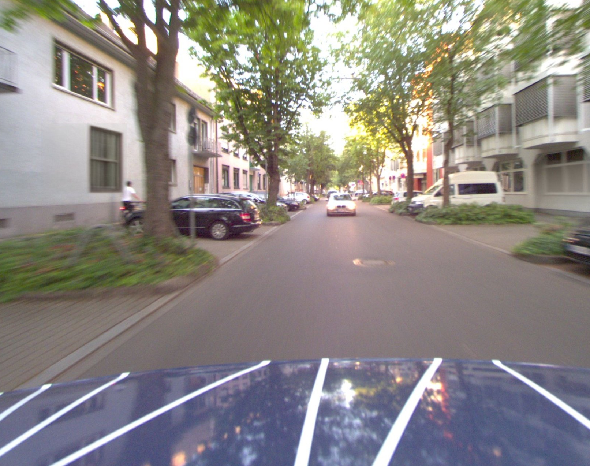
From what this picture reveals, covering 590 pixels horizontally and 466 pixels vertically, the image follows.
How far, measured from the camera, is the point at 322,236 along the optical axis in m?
12.0

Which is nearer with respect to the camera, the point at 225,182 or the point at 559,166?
the point at 559,166

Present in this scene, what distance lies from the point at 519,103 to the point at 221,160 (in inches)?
827

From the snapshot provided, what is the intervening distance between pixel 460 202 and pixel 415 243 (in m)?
8.19

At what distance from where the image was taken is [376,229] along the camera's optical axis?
1351 centimetres

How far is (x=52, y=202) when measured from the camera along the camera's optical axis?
38.2 ft

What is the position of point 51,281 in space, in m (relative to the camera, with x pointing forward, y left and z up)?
(5.16, 3.38, -0.64)

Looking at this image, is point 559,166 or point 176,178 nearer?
point 559,166

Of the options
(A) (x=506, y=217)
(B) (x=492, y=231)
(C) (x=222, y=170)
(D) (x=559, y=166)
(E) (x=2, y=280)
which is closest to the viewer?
(E) (x=2, y=280)

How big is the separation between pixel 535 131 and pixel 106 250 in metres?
17.4

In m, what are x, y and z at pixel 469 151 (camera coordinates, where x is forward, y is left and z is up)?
(22.40, -12.71, 5.83)

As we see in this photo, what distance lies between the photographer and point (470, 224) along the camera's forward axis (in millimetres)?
13127

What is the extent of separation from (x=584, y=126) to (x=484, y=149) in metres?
8.57

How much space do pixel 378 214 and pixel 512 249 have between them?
13019 millimetres

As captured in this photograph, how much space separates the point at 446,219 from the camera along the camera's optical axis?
44.8 feet

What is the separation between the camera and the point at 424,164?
3681 centimetres

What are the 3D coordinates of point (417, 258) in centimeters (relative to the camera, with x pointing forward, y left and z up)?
(788, -299, -60)

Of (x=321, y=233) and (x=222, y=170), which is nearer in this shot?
(x=321, y=233)

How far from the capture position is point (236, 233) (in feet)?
35.3

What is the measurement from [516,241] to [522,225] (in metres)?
3.38

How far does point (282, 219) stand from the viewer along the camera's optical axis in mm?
16806

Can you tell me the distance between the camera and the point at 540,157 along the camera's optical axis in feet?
52.3

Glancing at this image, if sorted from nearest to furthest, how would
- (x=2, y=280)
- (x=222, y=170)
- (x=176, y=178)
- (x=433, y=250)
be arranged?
(x=2, y=280), (x=433, y=250), (x=176, y=178), (x=222, y=170)
